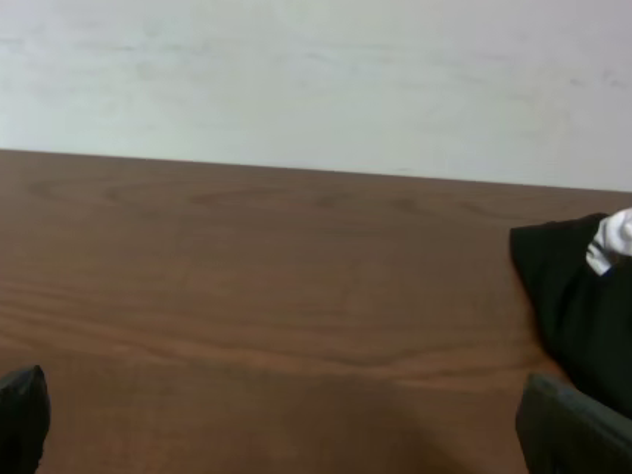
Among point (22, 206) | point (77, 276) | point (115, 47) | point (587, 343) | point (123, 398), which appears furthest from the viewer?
point (115, 47)

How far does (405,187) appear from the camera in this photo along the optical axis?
584 mm

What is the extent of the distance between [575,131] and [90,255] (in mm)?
545

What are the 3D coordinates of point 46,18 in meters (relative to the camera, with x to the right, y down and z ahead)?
(-0.303, -0.246, 0.512)

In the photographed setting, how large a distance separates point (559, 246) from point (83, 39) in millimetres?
541

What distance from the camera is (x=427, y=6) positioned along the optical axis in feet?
1.647

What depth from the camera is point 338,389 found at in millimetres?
312

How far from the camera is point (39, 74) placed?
544mm

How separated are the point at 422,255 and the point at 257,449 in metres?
0.253

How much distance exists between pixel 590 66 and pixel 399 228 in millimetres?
279

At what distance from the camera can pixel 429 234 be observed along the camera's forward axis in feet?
1.619

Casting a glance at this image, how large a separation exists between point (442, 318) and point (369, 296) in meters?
0.060

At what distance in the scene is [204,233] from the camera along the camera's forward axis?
0.463 metres

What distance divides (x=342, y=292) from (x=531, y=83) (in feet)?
1.110

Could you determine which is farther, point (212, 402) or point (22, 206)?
point (22, 206)

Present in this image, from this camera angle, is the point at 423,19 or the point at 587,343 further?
the point at 423,19

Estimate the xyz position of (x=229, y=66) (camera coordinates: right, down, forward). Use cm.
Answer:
(-9.9, -19.2, 53.3)

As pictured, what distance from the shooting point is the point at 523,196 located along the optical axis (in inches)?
23.15

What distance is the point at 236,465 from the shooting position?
26.0 centimetres

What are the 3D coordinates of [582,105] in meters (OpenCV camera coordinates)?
(0.301, -0.149, 0.558)

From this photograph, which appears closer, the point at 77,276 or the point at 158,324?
the point at 158,324

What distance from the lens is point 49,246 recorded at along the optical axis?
0.423 meters

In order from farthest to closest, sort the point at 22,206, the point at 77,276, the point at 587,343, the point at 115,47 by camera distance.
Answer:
the point at 115,47 → the point at 22,206 → the point at 77,276 → the point at 587,343
